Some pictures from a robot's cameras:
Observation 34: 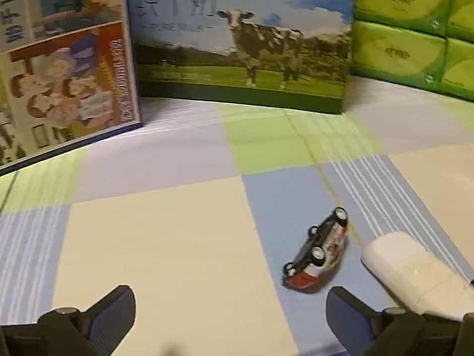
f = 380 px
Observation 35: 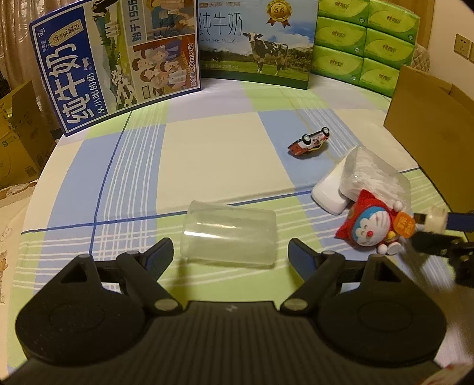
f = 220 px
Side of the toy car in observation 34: right.
